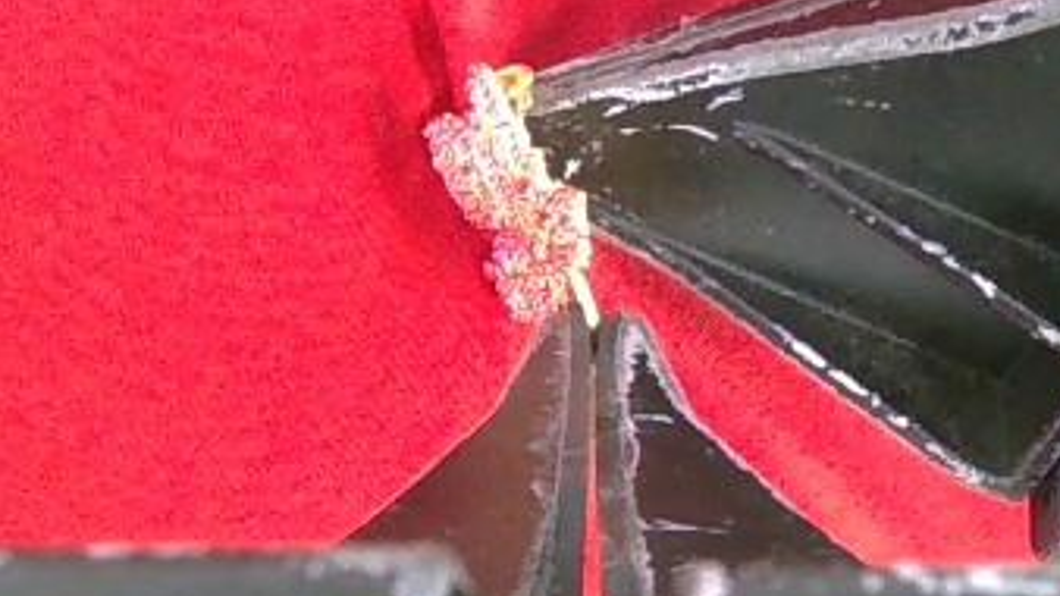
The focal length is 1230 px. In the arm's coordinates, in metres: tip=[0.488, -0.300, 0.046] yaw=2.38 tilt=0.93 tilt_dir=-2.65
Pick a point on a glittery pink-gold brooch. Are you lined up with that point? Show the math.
Glittery pink-gold brooch: pixel (487, 158)
Where the gripper would land if lowered straight down: (515, 317)
Offset right in the picture ≈ -0.008 m
Offset up in the picture ≈ 0.023 m
Picture right, in the arm's axes = (cos(yaw), sin(yaw)) = (cos(2.38), sin(2.38)) = (-0.724, 0.690)
Picture up, in the arm's axes = (-sin(yaw), cos(yaw)) = (-0.690, -0.724)
Move = offset right × picture right + offset up × picture up = -0.008 × (-0.724, 0.690) + 0.023 × (-0.690, -0.724) = (-0.010, -0.022) m
New position = tip + move = (0.488, -0.300) + (-0.010, -0.022) = (0.478, -0.322) m
Distance to move = √((-0.010)² + (-0.022)²) = 0.024 m
Lined up (within 0.02 m)? 0.024 ≥ 0.02, so no
